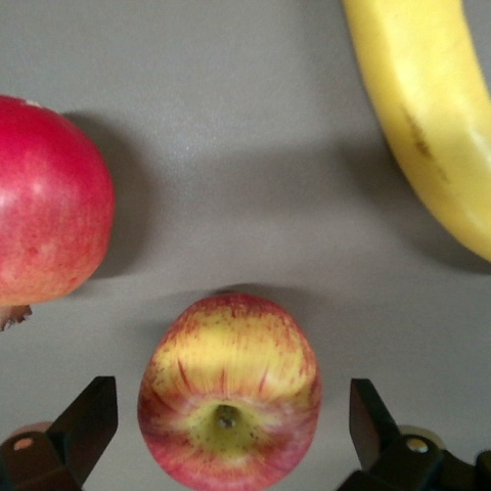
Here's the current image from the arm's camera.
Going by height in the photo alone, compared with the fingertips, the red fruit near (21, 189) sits higher.
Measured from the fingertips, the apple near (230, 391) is 32 mm away.
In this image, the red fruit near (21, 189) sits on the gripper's left.
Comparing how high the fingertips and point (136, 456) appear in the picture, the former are higher.
